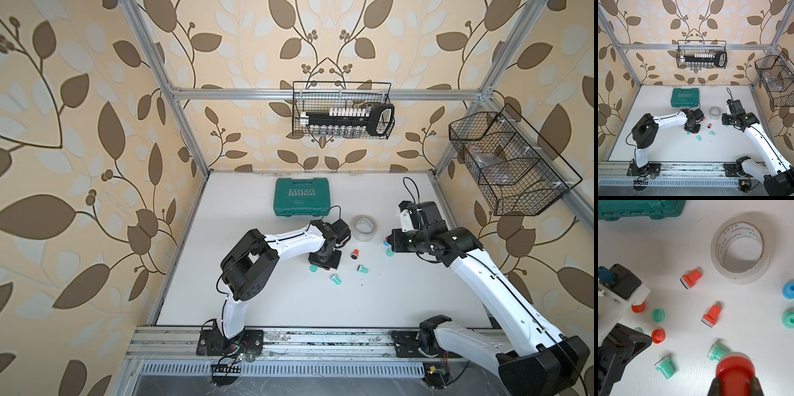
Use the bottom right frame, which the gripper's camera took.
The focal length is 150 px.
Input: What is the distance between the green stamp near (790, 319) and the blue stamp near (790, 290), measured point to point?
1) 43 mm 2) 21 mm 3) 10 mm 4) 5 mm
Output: 1
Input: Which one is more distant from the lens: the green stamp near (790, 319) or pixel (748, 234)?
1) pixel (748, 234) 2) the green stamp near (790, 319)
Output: 1
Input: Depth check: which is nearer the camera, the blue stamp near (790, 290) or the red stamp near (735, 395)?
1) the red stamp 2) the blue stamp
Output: 1
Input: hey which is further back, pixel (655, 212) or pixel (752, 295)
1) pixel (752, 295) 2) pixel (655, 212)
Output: 2
